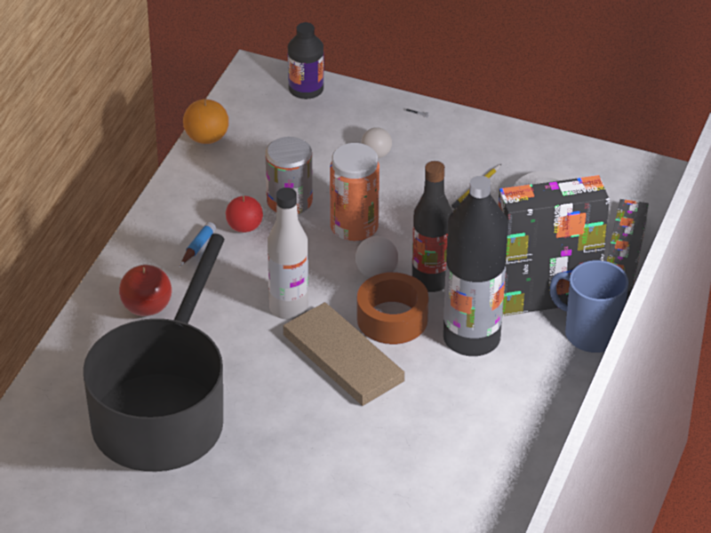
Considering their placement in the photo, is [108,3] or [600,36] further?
[600,36]

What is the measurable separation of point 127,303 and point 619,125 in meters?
1.701

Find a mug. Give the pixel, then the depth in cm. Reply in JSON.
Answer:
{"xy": [593, 304], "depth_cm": 353.4}

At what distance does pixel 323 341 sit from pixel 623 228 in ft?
1.721

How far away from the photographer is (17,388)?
3543mm

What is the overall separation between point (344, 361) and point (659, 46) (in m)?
1.894

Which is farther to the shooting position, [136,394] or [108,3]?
[108,3]

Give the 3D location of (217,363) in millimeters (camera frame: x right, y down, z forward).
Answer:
(-200, 141, 3462)

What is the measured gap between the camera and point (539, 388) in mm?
3548

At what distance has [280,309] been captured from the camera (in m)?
3.639

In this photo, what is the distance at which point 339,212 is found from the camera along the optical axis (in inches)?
147.28

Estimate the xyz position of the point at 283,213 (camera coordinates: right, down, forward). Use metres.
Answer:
(-0.105, -0.078, 3.521)

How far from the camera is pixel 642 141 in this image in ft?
16.341

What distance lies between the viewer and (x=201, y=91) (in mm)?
5092

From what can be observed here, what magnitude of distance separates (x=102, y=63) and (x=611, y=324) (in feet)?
3.376

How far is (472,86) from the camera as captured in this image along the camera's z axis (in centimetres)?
510.9

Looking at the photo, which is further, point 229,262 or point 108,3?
point 108,3

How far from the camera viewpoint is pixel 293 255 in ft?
11.679

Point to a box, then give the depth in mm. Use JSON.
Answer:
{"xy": [344, 354], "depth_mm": 3567}
